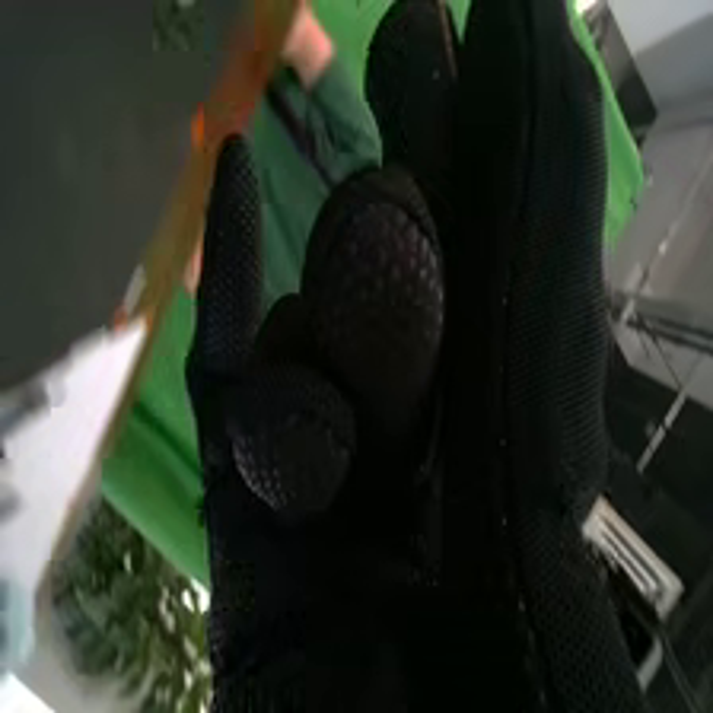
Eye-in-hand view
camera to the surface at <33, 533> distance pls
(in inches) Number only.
12.8
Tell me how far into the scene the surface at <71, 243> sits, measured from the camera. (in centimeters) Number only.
20.3
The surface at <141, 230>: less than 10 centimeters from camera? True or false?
false
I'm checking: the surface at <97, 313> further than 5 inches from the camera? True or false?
true
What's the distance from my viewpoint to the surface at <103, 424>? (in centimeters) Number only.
37.9
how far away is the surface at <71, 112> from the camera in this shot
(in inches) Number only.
6.6
